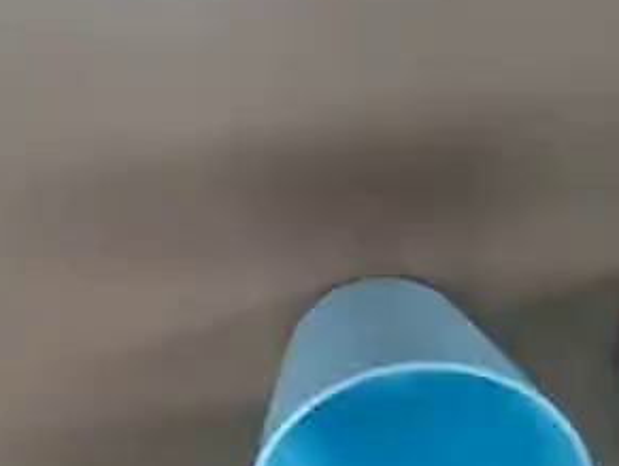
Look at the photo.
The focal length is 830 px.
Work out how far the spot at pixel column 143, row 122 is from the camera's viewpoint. From the lens, the spot at pixel column 143, row 122 is about 23.4 centimetres away.
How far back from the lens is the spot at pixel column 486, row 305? Looking through the camera, the spot at pixel column 486, row 305 is about 25.4 centimetres away.
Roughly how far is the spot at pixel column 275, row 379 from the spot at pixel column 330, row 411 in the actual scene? The vector from the spot at pixel column 275, row 379 to the spot at pixel column 330, row 411 has a length of 2.1 centimetres.
